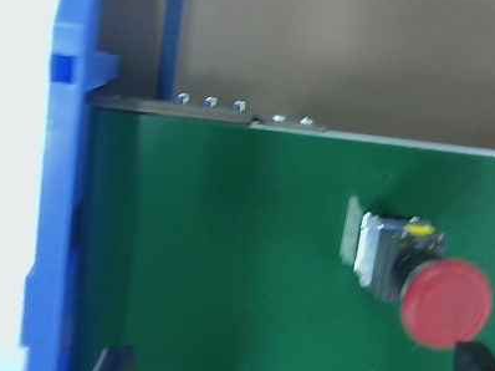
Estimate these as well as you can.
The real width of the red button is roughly 39 mm.
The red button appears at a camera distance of 254 mm.
